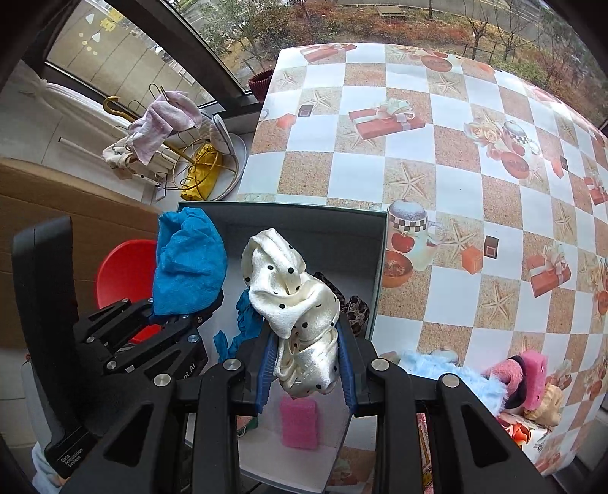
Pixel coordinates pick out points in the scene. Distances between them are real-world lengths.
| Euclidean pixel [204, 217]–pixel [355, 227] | 133 mm |
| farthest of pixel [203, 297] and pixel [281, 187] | Pixel [281, 187] |
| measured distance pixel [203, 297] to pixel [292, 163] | 220 mm |
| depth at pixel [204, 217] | 154 mm |
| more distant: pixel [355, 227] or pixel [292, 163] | Pixel [292, 163] |
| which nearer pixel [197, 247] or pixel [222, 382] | Pixel [222, 382] |
